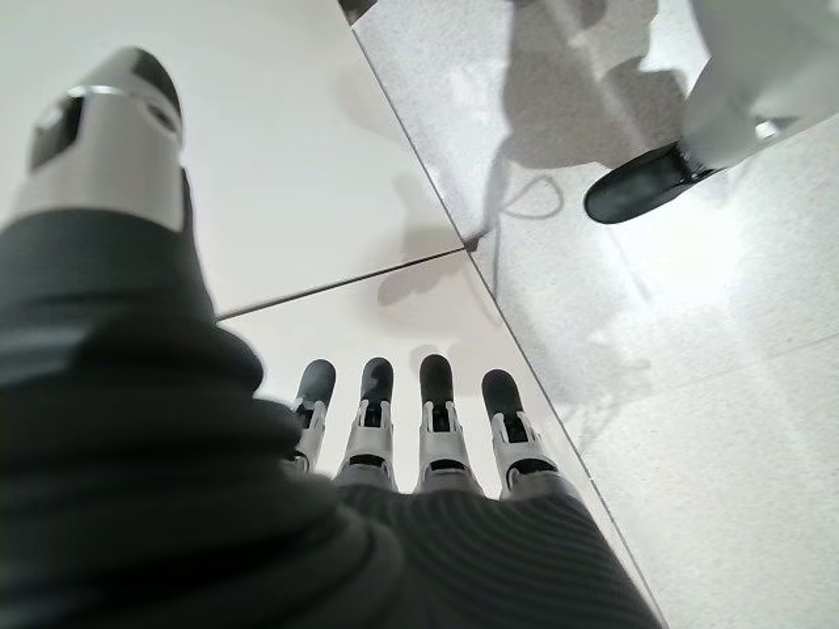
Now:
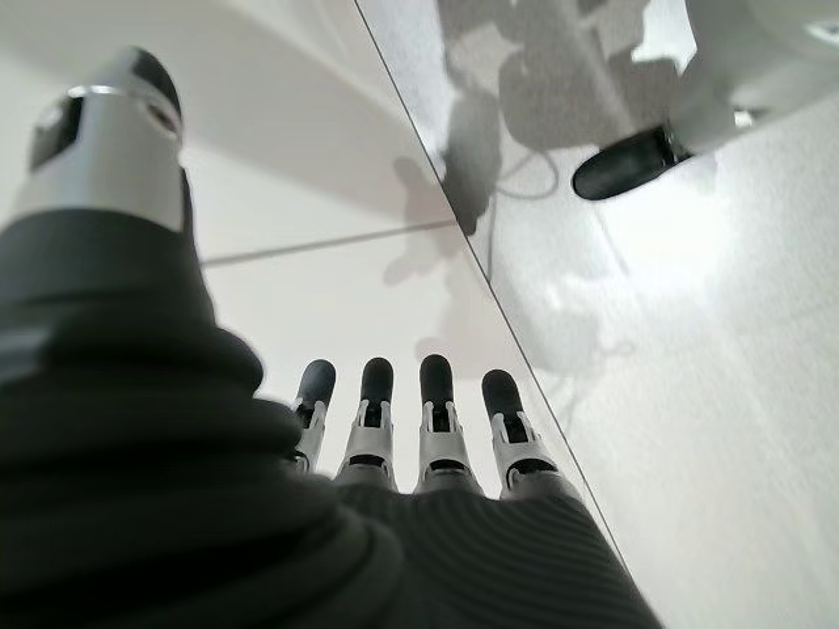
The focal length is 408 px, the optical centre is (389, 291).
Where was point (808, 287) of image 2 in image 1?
out of view
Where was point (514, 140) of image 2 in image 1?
[520, 164]
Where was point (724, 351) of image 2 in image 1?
[755, 377]
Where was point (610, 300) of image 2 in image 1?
[629, 325]
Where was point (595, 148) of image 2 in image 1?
[606, 169]
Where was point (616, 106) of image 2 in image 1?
[627, 126]
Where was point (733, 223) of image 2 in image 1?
[757, 242]
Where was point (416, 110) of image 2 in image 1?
[418, 137]
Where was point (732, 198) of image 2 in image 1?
[754, 216]
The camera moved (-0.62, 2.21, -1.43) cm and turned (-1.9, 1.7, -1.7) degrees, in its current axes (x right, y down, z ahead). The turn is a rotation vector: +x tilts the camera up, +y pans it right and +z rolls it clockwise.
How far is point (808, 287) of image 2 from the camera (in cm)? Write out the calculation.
Match in image 1: out of view, so can't triangulate
Depth ≈ 50.6 cm
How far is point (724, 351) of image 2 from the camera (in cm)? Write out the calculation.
Match in image 1: (755, 377)
Lens distortion: too large to triangulate
Depth ≈ 52.8 cm
